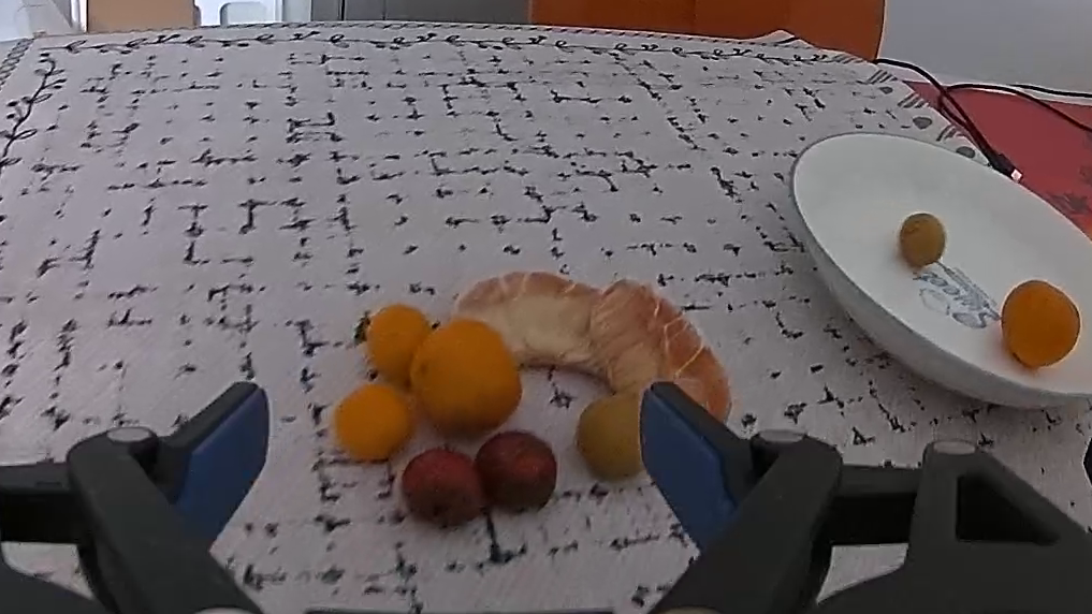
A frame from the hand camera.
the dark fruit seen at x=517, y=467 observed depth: 21.7 cm.
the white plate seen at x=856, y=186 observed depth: 36.7 cm.
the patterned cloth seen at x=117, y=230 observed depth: 30.6 cm.
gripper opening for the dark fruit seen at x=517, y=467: 2.3 cm.
